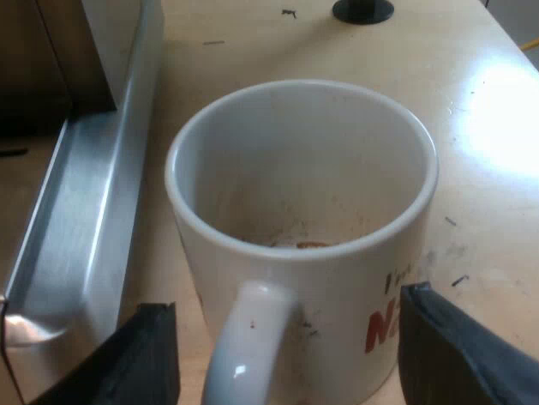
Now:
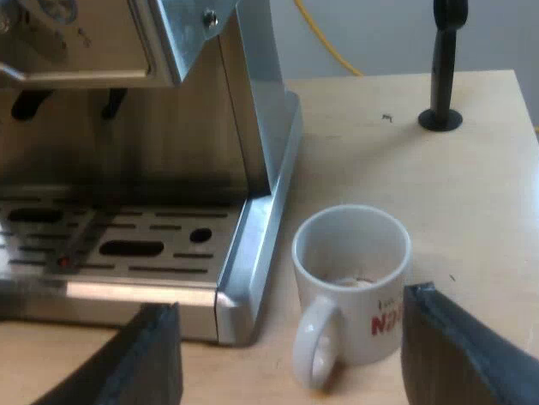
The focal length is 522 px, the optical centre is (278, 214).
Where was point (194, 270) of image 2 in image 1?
out of view
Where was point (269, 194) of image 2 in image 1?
[113, 109]
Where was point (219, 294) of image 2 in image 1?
[11, 318]
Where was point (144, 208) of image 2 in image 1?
out of view
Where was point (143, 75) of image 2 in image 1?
out of view
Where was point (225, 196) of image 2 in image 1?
[24, 119]
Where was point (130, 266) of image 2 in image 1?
out of view
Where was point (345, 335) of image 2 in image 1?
[312, 361]
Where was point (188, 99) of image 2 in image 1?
out of view
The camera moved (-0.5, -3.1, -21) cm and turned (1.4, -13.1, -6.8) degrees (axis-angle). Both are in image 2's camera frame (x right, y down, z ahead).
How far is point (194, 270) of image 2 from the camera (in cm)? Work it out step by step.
In image 1: out of view, so can't triangulate
Depth by eye: about 41.2 cm
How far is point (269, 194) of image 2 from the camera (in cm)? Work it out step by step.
In image 1: (113, 109)
Lens distortion: small
With the camera's turn undone = (113, 109) rotated by (-1.4, 13.1, 6.8) degrees = (250, 115)
Disparity in y = 115 - 194 = -79 px
Pixels from centre = 115 - 214 = -99 px
Depth = (focal length * move down - pixels from centre * move ahead) / disparity = (522 * (-3.1) - (-99) * (-21)) / (-79) = (-1618.2 - 2079) / (-79) = -3697.2 / (-79) = 46.8 cm
